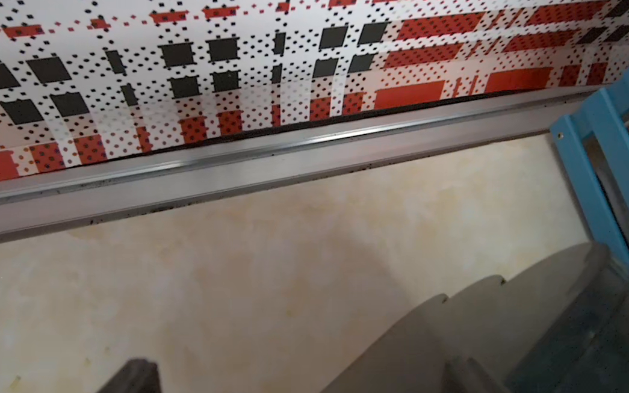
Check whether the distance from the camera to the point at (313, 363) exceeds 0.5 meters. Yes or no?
No

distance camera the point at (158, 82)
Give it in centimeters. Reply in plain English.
The distance from the camera to the point at (158, 82) is 27.9 centimeters.

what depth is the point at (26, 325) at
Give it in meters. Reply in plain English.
Seen from the camera, the point at (26, 325) lies at a depth of 0.257 meters.

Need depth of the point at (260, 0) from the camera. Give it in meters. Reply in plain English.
The distance from the camera to the point at (260, 0) is 0.236 meters.

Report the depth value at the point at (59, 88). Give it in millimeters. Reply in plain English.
The depth of the point at (59, 88) is 259 millimeters.

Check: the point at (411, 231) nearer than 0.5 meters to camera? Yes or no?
Yes

